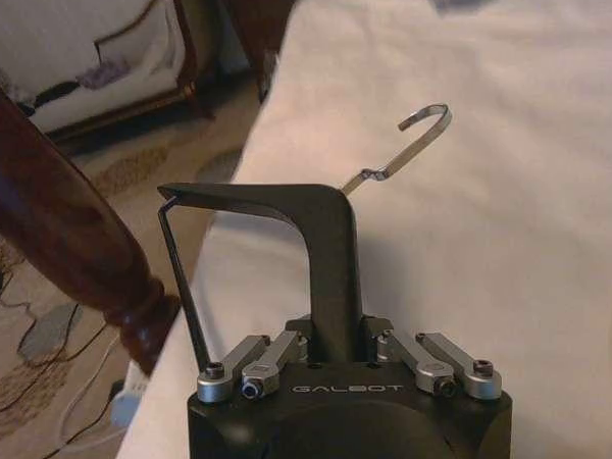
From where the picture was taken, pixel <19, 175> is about 36.1 centimetres away.
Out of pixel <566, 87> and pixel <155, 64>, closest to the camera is pixel <566, 87>.
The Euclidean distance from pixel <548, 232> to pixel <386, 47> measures 45.5 centimetres.
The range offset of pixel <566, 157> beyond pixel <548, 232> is 4.3 centimetres.
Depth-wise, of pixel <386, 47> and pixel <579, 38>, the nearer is pixel <579, 38>.
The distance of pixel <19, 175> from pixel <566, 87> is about 49.7 centimetres.
